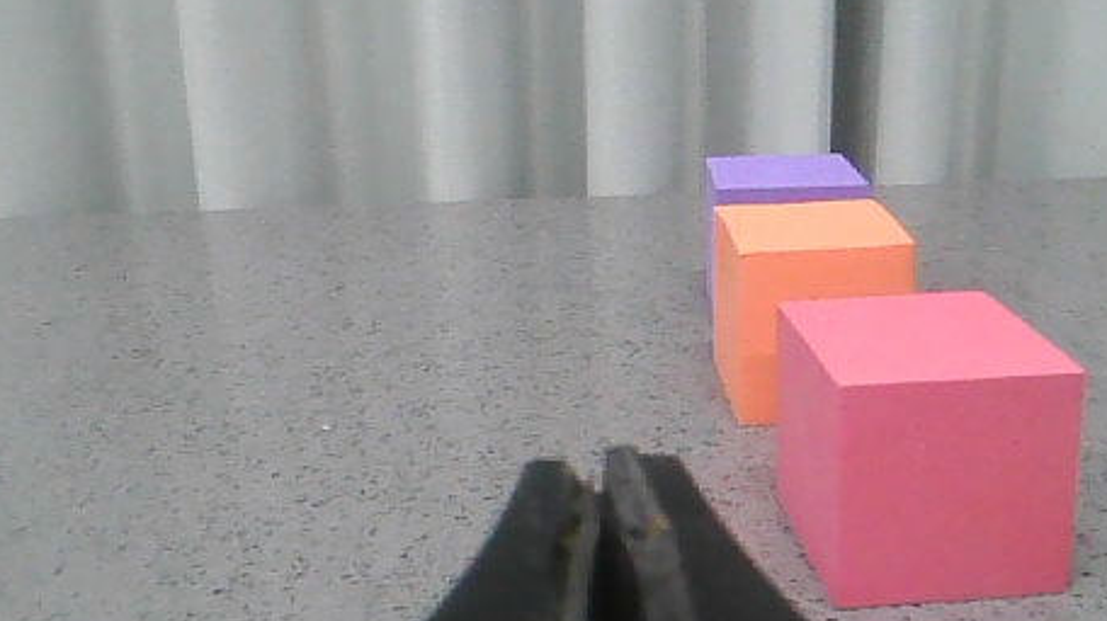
Input: How wide is the pinkish-red block at (930, 411) from the gripper's point of view? Use cm. Tell me briefly.
Output: The pinkish-red block at (930, 411): about 7.8 cm.
Input: What's the distance from my viewpoint to the pinkish-red block at (930, 411)? Use cm. Answer in a sentence.
Output: I'd say 28.2 cm.
Input: Seen from the camera, which is farther off, the purple block at (736, 175) or the orange cube at (829, 248)? Tell me briefly.
Output: The purple block, I'd say.
